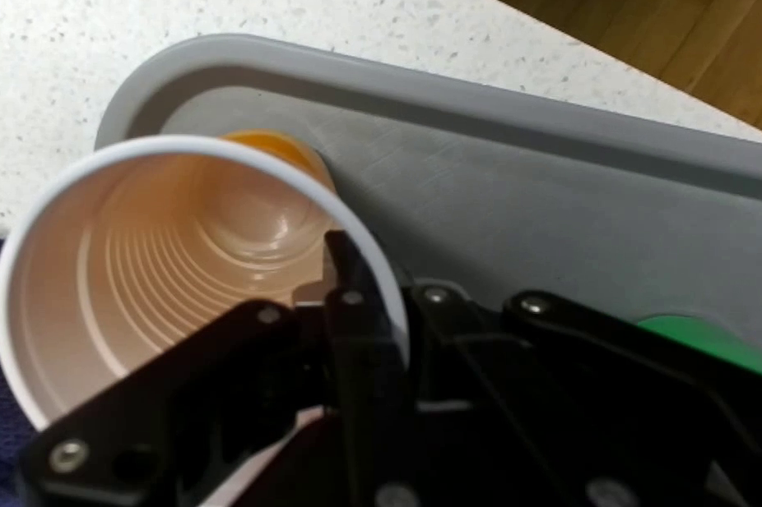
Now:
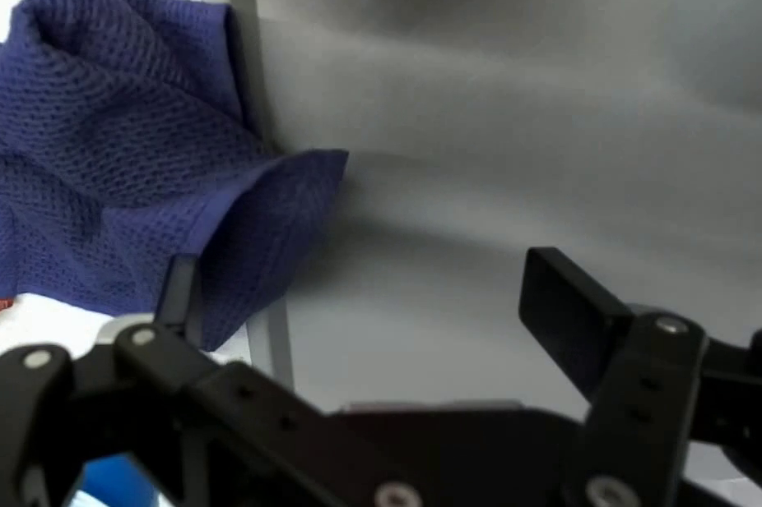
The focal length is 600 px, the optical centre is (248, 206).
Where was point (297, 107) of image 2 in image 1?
hidden
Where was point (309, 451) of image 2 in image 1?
on the gripper
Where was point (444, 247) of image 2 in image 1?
out of view
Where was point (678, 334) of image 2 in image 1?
on the gripper
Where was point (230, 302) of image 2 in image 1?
out of view
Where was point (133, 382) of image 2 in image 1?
on the gripper
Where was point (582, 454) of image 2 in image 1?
on the gripper
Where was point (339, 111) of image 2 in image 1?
hidden
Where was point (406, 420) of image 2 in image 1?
on the gripper
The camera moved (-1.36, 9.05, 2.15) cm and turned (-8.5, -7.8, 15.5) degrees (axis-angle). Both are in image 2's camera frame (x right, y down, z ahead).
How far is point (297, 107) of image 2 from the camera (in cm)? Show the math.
Match in image 1: hidden, so can't triangulate
Depth ≈ 27.6 cm
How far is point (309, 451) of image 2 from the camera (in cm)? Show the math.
Match in image 1: it moves with the camera, so can't triangulate
Depth ≈ 7.7 cm
